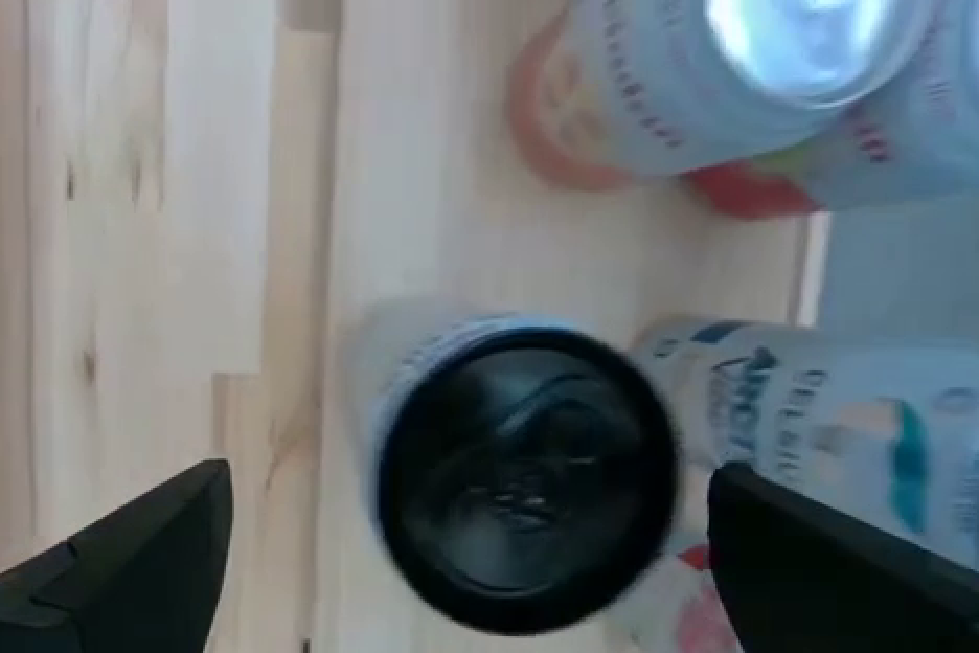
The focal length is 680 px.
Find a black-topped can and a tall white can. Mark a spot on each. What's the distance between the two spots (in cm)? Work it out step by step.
Black-topped can: at (511, 417), depth ≈ 12.0 cm
Tall white can: at (664, 86), depth ≈ 16.0 cm
Difference in the image plane ≈ 8.8 cm
Depth difference = 16.0 - 12.0 = 4.0 cm
Straight-line distance = sqrt(difference in the image plane^2 + depth difference^2) = sqrt(8.8^2 + 4.0^2) = 9.7 cm
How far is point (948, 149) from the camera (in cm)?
16.6
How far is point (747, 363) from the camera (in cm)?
20.8
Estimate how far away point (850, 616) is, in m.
0.074
